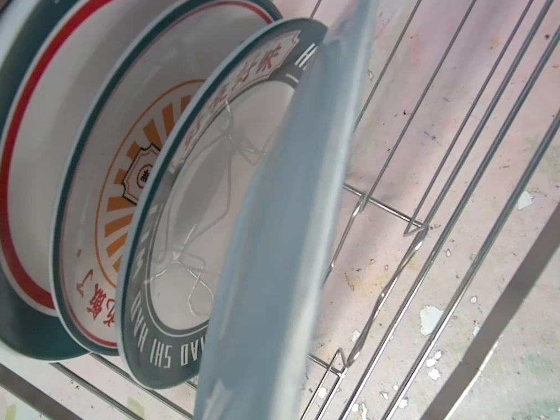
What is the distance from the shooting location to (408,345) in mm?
296

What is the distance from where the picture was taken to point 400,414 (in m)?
0.293

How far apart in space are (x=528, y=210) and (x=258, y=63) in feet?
0.823

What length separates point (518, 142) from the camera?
0.310m

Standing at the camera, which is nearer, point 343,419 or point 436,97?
point 343,419

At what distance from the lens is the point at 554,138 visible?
31.2 centimetres

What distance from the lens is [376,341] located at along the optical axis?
0.968ft

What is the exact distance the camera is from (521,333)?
0.992 feet

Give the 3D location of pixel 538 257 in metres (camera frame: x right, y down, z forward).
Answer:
(0.175, 0.034, 0.306)

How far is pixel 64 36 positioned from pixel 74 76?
0.039 ft

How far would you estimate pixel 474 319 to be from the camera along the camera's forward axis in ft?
0.986

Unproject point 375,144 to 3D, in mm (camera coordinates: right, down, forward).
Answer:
(66, -43, 303)

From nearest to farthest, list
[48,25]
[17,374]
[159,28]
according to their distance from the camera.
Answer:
[48,25] < [159,28] < [17,374]

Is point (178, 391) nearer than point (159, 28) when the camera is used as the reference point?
No

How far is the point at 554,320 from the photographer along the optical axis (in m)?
0.305

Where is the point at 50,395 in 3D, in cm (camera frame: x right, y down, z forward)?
(-19.5, 14.8, 27.2)

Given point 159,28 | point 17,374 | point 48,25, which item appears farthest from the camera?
point 17,374

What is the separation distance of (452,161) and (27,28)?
0.283 meters

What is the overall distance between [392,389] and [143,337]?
0.740ft

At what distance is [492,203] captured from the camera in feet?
1.005

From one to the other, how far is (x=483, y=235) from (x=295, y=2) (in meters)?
0.211

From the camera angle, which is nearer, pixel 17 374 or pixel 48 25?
pixel 48 25

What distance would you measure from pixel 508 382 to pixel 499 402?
15 mm
